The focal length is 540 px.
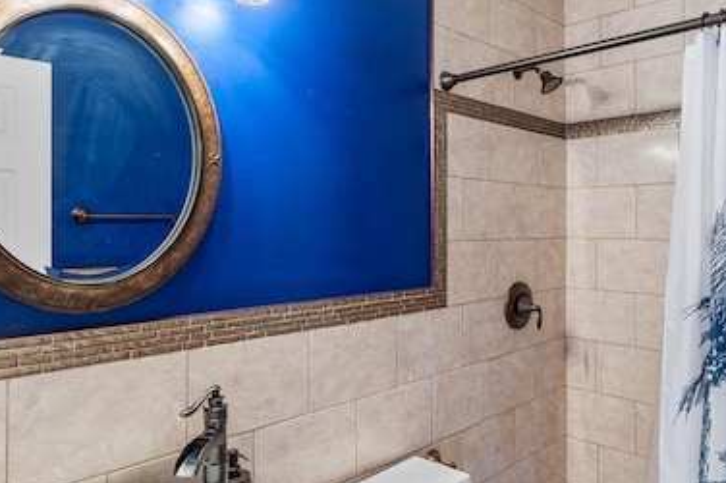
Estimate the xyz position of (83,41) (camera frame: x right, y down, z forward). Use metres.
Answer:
(-0.59, -0.42, 1.20)

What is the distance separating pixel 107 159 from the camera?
124 cm

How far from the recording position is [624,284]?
230cm

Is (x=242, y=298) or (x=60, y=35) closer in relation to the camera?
(x=60, y=35)

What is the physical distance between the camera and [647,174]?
7.37 ft

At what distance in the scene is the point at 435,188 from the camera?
1899 mm

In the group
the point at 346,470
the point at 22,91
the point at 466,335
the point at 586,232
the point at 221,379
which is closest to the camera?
the point at 22,91

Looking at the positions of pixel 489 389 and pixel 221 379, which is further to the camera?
pixel 489 389

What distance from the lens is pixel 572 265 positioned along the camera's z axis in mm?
2489

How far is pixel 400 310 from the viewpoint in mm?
1783

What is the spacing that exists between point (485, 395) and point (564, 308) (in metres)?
0.69

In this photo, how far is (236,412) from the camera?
1391mm

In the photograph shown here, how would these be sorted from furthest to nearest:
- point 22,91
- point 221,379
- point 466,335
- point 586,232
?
point 586,232, point 466,335, point 221,379, point 22,91

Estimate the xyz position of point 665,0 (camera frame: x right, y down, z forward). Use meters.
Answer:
(1.28, -1.01, 2.25)

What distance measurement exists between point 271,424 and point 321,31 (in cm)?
112

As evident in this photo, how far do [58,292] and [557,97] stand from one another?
2174 millimetres

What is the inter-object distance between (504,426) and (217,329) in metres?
1.34

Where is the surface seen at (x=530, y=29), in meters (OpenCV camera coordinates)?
(0.73, -0.92, 2.35)

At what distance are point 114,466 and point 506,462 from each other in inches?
60.5

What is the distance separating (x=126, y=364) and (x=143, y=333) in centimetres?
7

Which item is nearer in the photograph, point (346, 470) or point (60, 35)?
point (60, 35)

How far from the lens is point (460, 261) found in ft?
6.53

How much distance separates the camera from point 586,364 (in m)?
2.43
